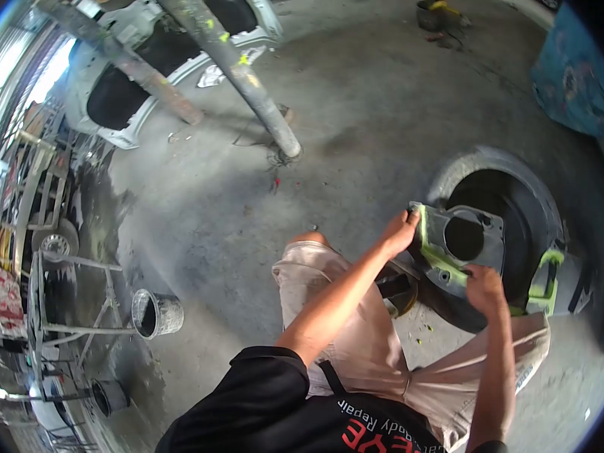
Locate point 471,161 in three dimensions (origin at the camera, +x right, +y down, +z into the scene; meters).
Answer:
(0.505, -0.195, 0.538)

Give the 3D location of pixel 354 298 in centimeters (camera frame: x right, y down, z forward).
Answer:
(10.1, 13.5, 41.7)

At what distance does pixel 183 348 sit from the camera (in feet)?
2.94

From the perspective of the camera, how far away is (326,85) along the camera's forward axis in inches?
40.98

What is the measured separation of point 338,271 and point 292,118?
845 mm

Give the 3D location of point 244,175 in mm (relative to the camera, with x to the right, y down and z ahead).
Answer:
(-261, -235, 1024)

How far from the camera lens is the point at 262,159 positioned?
3.333ft

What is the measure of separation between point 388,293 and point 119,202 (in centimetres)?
190.0

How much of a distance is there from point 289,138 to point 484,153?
26.60 inches

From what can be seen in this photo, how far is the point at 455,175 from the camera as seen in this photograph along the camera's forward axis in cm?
54.8

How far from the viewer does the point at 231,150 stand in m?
1.09

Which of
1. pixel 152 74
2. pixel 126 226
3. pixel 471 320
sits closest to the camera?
pixel 471 320

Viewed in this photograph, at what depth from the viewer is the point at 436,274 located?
1.572 feet

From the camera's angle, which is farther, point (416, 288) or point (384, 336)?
point (416, 288)

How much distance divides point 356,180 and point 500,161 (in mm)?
539

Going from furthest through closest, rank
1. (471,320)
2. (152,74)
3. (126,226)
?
(126,226)
(152,74)
(471,320)

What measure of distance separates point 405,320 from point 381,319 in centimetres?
29.6

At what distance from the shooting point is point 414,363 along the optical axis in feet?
2.00

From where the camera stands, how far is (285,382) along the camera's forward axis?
25.2cm

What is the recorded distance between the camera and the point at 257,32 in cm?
106.7

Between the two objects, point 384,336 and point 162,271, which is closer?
point 384,336

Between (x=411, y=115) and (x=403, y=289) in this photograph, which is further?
(x=411, y=115)

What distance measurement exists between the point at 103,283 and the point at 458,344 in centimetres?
218.7
